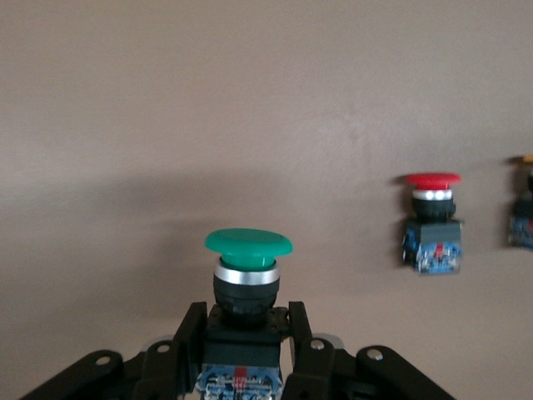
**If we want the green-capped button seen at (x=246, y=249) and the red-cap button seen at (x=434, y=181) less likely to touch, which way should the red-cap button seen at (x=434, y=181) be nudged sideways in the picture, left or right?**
right

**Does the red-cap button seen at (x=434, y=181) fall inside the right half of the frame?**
yes

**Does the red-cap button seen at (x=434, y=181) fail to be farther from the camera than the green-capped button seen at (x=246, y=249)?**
no

